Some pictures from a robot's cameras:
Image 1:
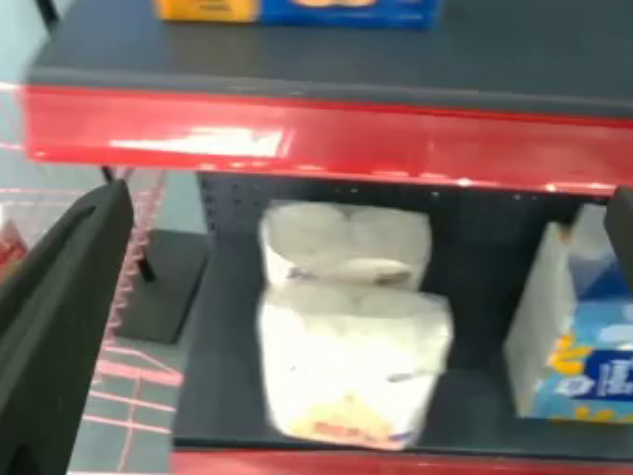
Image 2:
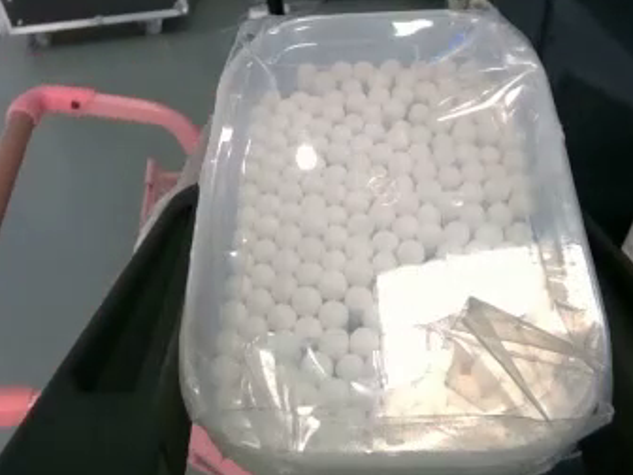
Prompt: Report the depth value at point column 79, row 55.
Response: 2431 mm

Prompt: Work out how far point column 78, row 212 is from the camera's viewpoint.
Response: 1849 mm

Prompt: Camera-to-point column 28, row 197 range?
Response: 1903 mm

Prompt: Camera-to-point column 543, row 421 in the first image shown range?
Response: 640 mm

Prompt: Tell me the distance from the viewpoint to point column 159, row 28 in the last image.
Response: 2527 mm

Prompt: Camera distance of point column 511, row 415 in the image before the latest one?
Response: 644 mm

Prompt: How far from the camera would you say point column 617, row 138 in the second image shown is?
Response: 817 mm

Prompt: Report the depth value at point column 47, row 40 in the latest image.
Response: 2522 mm

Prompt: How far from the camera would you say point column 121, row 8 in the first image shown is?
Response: 368 mm

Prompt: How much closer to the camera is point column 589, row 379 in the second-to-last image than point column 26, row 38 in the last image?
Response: 1969 mm

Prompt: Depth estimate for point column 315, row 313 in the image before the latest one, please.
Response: 538 mm

